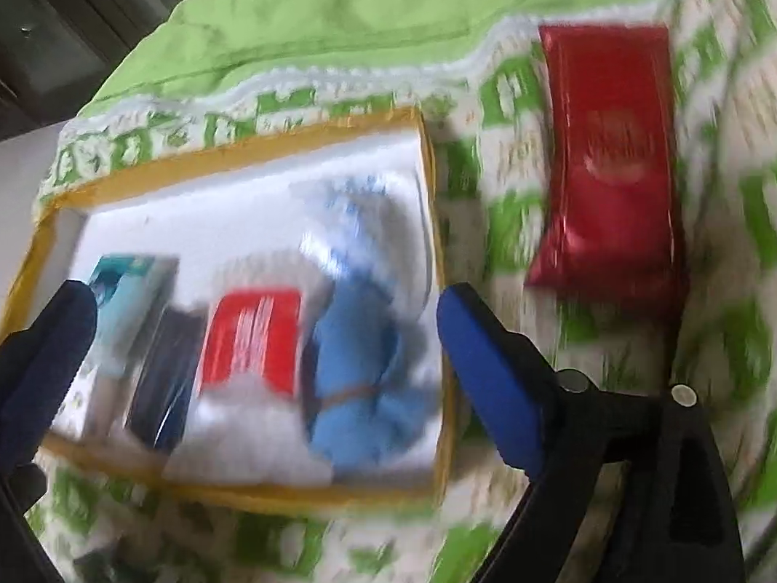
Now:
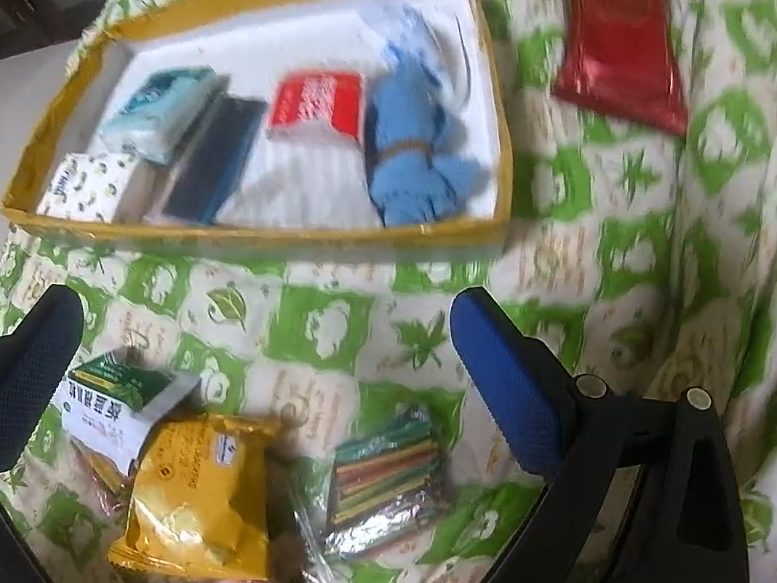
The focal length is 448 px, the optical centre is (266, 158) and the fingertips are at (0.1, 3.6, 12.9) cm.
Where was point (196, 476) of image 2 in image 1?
out of view
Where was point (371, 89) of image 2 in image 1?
[311, 316]
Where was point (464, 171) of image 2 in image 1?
[415, 404]
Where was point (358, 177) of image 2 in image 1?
[296, 433]
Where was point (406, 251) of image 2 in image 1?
[349, 498]
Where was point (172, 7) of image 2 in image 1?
[110, 178]
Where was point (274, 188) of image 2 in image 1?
[216, 440]
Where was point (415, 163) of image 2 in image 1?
[356, 413]
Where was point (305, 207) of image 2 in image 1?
[249, 455]
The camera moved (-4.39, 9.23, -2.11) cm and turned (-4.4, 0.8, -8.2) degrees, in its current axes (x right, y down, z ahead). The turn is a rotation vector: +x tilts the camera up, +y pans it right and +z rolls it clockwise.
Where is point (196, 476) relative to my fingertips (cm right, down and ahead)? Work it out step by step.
Same point in image 1: out of view, so can't triangulate
Estimated depth ≈ 13.7 cm
Right of the camera ≈ -2.6 cm
Down from the camera ≈ 12.0 cm
Offset = (right, down, depth) - fingertips = (-2.6, 12.0, 13.7) - (0.1, 3.6, 12.9) = (-2.7, 8.4, 0.8) cm
Between the fingers? no
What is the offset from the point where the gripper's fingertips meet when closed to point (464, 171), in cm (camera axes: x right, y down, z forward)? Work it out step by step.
Same point in image 1: (415, 404)
Lens distortion: too large to triangulate
Estimated depth ≈ 18.3 cm
Right of the camera ≈ 8.7 cm
Down from the camera ≈ 0.6 cm
Offset = (right, down, depth) - fingertips = (8.7, 0.6, 18.3) - (0.1, 3.6, 12.9) = (8.6, -3.0, 5.4) cm
Between the fingers? no
